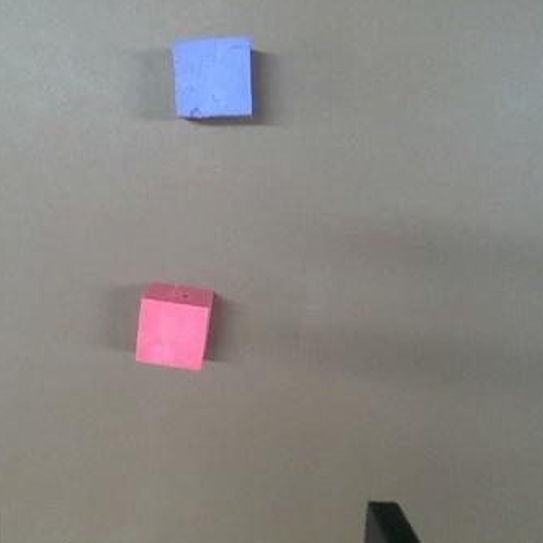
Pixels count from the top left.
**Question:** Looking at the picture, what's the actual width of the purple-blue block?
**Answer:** About 6.0 centimetres across.

